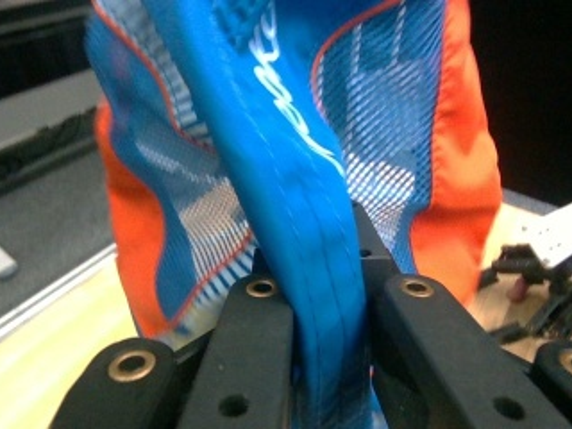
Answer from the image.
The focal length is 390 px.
(1) Of the two, the spot at (x=295, y=285) and the spot at (x=42, y=138), which one is farther back? Tell me briefly.
Solution: The spot at (x=42, y=138).
(2) From the camera, how far is the spot at (x=16, y=224)? No need to be exact. Tell me briefly.
Solution: About 5 ft.
(3) Need depth of the spot at (x=513, y=99) from the camera. No need to be exact. Tell me briefly.
Solution: 4 ft.
(4) The spot at (x=49, y=226) to the spot at (x=513, y=99), how far? No need to be exact. Tell me briefly.
Solution: 5 ft
(5) Hey, which is nearer the camera, the spot at (x=27, y=276) or the spot at (x=33, y=331)? Tell me briefly.
Solution: The closer one is the spot at (x=33, y=331).
(6) What depth would a depth sensor at the camera report for the spot at (x=49, y=226)? No need to be exact. Tell me briefly.
Solution: Around 5 ft.
(7) How far would I have to move to get from the spot at (x=295, y=285) to the spot at (x=27, y=276) in a straight line? No need to be exact. Tell me briefly.
Solution: I get 5 ft.
